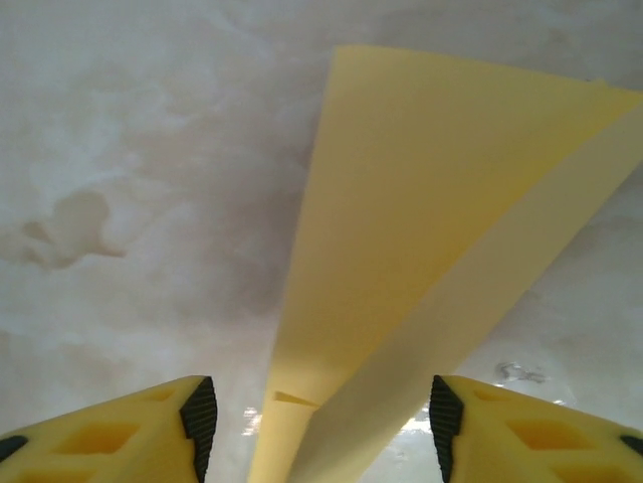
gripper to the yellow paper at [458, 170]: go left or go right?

Confirmed: right.

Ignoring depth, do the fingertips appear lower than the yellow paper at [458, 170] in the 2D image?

Yes.

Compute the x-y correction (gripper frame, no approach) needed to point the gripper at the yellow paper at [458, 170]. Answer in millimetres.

It's 40 millimetres right and 42 millimetres up.

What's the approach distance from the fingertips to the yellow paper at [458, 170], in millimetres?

45 millimetres forward.

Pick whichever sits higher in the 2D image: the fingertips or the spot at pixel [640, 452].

The fingertips are higher in the 2D image.

